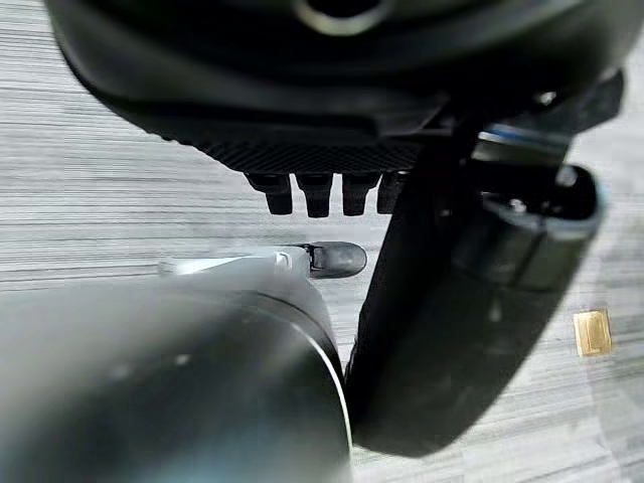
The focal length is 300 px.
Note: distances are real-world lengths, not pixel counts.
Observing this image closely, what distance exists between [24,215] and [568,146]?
71.2 centimetres

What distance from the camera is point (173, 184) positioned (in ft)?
1.806

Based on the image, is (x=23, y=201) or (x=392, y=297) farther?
(x=23, y=201)

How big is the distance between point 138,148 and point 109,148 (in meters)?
0.046

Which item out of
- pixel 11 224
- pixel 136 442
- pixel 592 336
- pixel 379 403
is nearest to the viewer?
pixel 136 442

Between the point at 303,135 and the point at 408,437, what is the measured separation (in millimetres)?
77

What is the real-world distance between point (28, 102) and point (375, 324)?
0.746 meters

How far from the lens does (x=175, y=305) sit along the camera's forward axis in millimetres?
65

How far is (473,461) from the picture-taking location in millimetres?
638

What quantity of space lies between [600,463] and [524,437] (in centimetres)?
23.2

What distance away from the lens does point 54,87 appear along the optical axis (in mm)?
519

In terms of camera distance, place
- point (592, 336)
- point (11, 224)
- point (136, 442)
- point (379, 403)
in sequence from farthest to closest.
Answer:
point (592, 336), point (11, 224), point (379, 403), point (136, 442)

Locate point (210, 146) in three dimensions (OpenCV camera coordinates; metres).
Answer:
(-0.030, -0.025, 0.071)

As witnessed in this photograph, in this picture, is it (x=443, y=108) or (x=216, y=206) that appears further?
(x=216, y=206)

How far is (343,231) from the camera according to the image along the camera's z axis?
625 mm

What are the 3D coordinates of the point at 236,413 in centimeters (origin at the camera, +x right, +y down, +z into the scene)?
(-1.9, 2.9, 5.7)

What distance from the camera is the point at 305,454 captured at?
0.206 ft

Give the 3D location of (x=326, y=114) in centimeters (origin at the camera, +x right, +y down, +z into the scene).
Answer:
(-0.2, -2.5, 5.5)

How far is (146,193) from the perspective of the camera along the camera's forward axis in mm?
539

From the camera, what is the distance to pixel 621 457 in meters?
0.735

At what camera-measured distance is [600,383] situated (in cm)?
74.6

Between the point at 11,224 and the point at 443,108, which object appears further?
the point at 11,224

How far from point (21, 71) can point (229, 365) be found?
76.8cm
